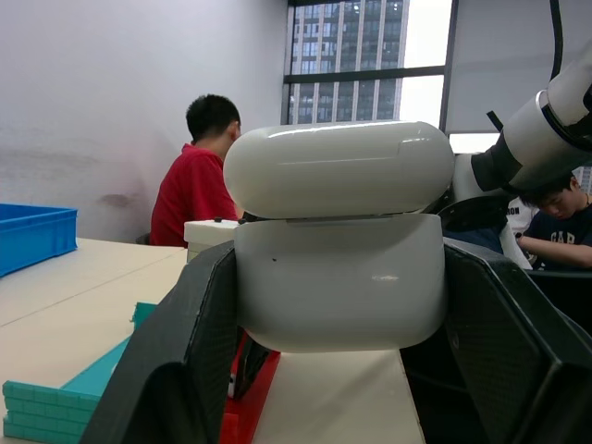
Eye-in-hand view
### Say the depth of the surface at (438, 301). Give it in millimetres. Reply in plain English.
The z-distance from the camera to the surface at (438, 301) is 81 mm.

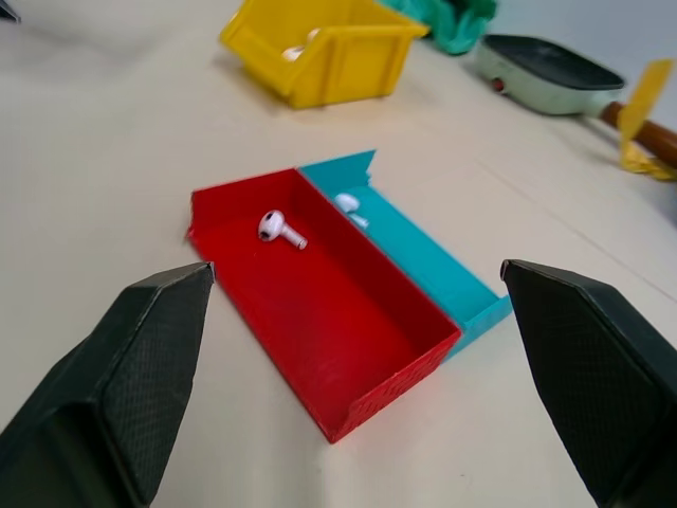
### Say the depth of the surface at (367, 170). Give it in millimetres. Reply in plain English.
The z-distance from the camera to the surface at (367, 170) is 378 mm.

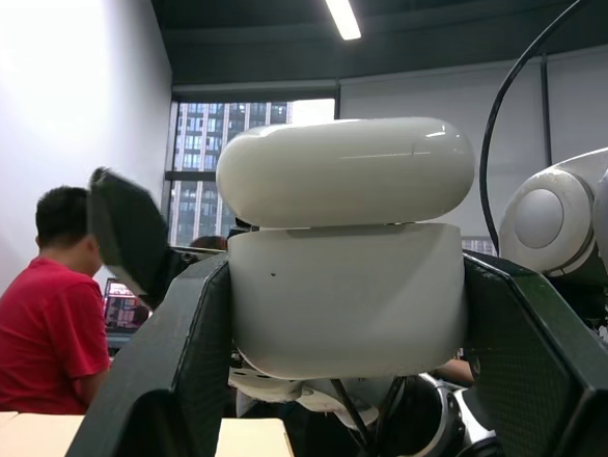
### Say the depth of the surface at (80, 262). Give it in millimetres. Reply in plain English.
The z-distance from the camera to the surface at (80, 262) is 1047 mm.

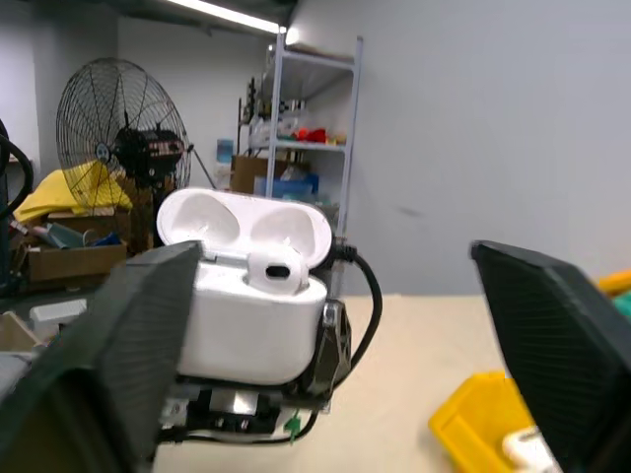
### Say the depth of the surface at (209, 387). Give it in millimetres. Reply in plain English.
The z-distance from the camera to the surface at (209, 387) is 135 mm.

